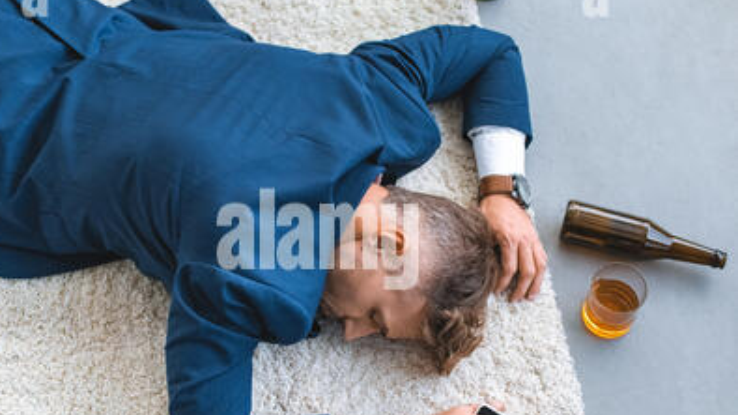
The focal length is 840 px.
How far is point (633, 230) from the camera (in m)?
1.237
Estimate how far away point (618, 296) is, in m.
1.194
